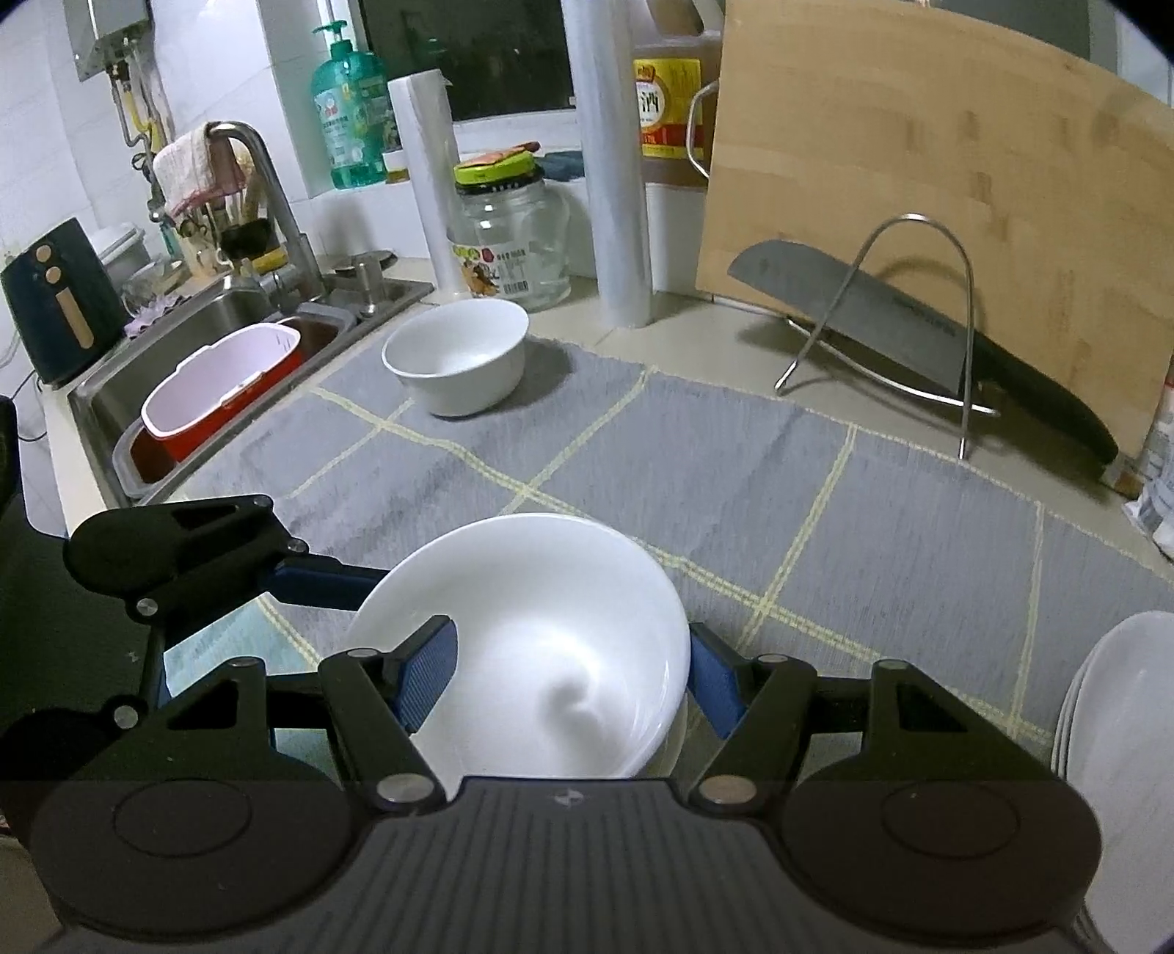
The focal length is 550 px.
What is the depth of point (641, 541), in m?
0.289
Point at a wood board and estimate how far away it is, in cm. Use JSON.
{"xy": [858, 114], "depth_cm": 24.5}
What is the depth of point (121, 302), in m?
0.774
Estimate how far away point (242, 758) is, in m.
0.054
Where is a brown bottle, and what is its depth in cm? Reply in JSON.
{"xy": [679, 64], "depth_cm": 33.1}
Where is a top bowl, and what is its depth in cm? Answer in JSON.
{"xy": [478, 336], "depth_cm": 41.8}
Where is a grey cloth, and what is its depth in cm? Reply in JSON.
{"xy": [825, 541], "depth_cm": 27.2}
